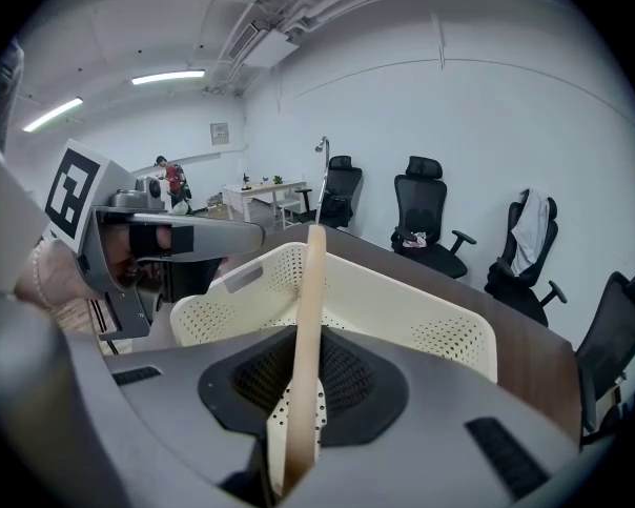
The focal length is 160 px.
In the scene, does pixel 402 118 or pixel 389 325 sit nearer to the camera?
pixel 389 325

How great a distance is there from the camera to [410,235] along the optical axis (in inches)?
38.96

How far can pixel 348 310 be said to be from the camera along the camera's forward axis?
303mm

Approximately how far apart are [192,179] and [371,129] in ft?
13.30

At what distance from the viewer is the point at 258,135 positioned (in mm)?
2972

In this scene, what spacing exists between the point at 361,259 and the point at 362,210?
159.0 cm

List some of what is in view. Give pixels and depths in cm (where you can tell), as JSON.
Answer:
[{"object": "basket", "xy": [416, 304], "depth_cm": 20.7}, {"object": "hanger", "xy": [311, 320]}]

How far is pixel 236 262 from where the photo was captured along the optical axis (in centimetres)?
51.6

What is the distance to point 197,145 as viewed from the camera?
2723 mm

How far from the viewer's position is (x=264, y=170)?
129.25 inches

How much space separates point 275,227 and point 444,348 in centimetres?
265.6

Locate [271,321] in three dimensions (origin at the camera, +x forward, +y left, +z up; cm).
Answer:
(31.5, 9.6, -14.3)

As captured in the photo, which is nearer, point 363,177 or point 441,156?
point 441,156

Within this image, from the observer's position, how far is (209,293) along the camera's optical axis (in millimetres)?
206

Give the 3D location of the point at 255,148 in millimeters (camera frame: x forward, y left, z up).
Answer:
(3234, 1469, 2539)

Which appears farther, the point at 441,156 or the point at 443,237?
the point at 443,237

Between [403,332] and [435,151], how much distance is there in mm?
1643

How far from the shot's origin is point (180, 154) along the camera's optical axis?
2545 mm
